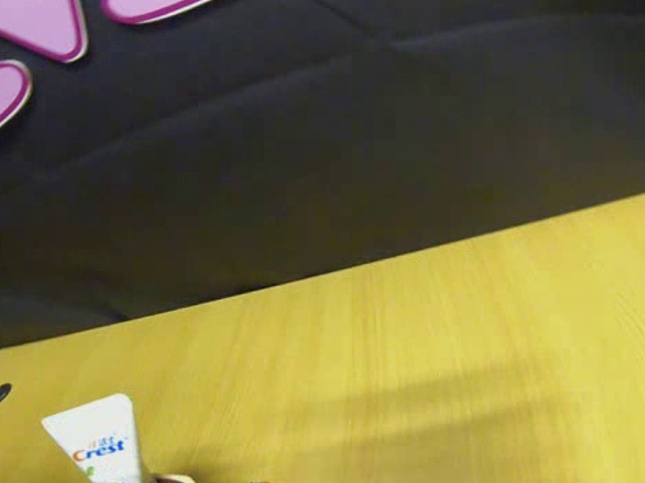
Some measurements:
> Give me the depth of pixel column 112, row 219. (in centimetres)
41.6
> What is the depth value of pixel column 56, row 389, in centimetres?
44.8
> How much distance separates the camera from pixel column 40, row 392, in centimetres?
45.6
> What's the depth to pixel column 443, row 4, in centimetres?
30.6
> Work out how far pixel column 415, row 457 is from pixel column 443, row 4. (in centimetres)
37.3
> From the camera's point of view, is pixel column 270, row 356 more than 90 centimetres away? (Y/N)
N
